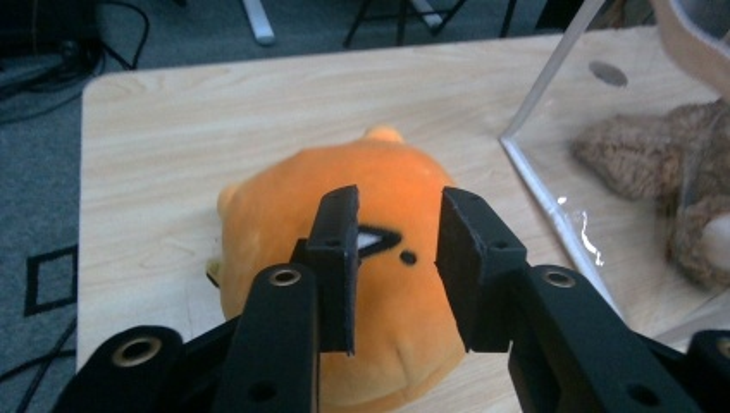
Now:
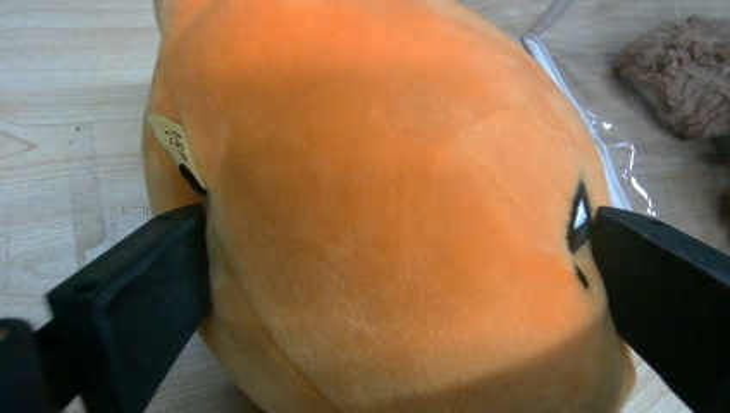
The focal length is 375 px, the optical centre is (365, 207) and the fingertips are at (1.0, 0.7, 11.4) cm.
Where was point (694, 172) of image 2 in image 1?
[644, 225]
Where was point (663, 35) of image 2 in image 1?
[600, 129]
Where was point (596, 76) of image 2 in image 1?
[558, 159]
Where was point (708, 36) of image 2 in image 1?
[631, 128]
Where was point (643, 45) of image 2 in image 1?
[587, 136]
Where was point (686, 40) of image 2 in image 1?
[615, 133]
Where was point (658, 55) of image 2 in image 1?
[598, 143]
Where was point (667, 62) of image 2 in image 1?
[605, 148]
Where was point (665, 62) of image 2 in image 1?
[604, 148]
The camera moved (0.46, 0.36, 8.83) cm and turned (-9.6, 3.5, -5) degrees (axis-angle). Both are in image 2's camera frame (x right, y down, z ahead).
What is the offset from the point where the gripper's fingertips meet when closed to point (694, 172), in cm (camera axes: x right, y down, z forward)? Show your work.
In image 1: (644, 225)
Lens distortion: small
Corrected for the turn = (644, 225) rotated by (9.6, -3.5, 5) degrees = (610, 185)
Shift in x = 610 - 694 = -84 px
Pixels from centre = 610 - 365 = 245 px
Depth = (focal length * move right - pixels from centre * move ahead) / shift = (375 * 0.46 - 245 * 8.83) / (-84) = (172.5 - 2163.35) / (-84) = -1990.85 / (-84) = 23.7 cm
Right of the camera ≈ 21.1 cm
Down from the camera ≈ -2.2 cm
From the fingertips = (right, down, depth) - fingertips = (21.1, -2.2, 23.7) - (1.0, 0.7, 11.4) = (20.1, -2.9, 12.3) cm
Would closing now pinch that exact spot? no
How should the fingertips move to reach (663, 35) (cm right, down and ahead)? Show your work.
In image 1: (600, 129)
Lens distortion: small
Corrected for the turn = (600, 129) rotated by (9.6, -3.5, 5) degrees = (587, 85)
Shift in x = 587 - 663 = -76 px
Pixels from centre = 587 - 365 = 222 px
Depth = (focal length * move right - pixels from centre * move ahead) / shift = (375 * 0.46 - 222 * 8.83) / (-76) = (172.5 - 1960.26) / (-76) = -1787.76 / (-76) = 23.5 cm
Right of the camera ≈ 18.9 cm
Down from the camera ≈ -11.0 cm
From the fingertips = (right, down, depth) - fingertips = (18.9, -11.0, 23.5) - (1.0, 0.7, 11.4) = (17.9, -11.7, 12.1) cm
Would closing now pinch that exact spot? no
